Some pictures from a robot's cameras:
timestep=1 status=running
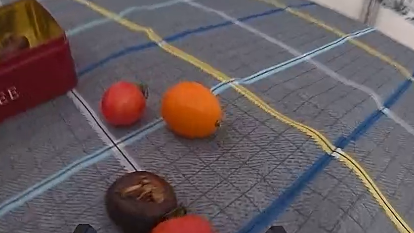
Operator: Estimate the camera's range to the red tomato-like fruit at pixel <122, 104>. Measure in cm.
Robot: Approx. 20.2 cm.
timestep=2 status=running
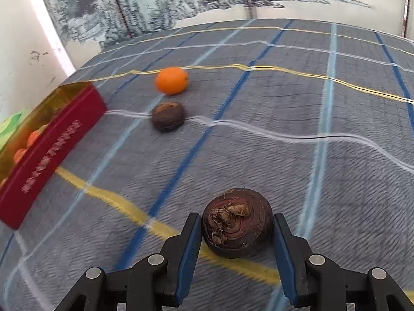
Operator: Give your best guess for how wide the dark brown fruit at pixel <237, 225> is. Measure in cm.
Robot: Approx. 3.8 cm.
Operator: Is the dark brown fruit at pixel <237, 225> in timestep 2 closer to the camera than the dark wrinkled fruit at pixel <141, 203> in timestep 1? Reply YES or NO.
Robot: YES.
